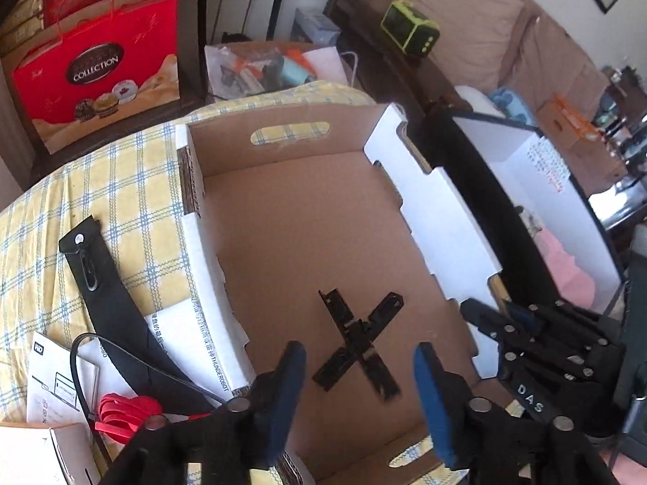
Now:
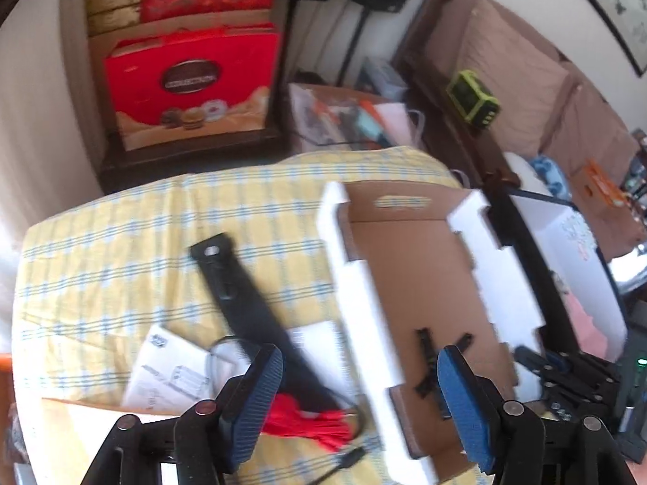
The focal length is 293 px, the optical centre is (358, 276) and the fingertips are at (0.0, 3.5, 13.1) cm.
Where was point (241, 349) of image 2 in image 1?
[101, 346]
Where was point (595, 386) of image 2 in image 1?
[582, 351]
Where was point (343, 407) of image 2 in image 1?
[212, 407]
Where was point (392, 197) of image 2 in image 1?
[272, 129]
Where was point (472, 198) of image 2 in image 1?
[386, 114]
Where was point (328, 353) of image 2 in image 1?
[194, 339]
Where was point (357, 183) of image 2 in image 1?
[212, 120]
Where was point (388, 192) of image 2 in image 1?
[263, 123]
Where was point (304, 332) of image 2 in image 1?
[166, 316]
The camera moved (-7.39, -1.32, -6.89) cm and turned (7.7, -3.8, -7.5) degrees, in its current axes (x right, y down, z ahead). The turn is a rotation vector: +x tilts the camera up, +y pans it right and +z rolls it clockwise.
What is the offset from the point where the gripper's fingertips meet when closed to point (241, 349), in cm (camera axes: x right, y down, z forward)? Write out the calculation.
Same point in image 1: (101, 346)
Lens distortion: too large to triangulate
Depth by eye ≈ 20.6 cm
Right of the camera ≈ -8.9 cm
Down from the camera ≈ 5.6 cm
Offset = (right, down, depth) - fingertips = (-8.9, 5.6, 20.6) - (0.0, 3.5, 13.1) = (-8.9, 2.1, 7.5) cm
Between the fingers? no
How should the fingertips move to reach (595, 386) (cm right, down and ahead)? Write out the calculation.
Same point in image 1: (582, 351)
Lens distortion: too large to triangulate
Depth by eye ≈ 20.0 cm
Right of the camera ≈ 23.1 cm
Down from the camera ≈ 10.8 cm
Offset = (right, down, depth) - fingertips = (23.1, 10.8, 20.0) - (0.0, 3.5, 13.1) = (23.1, 7.3, 6.9) cm
Between the fingers? no
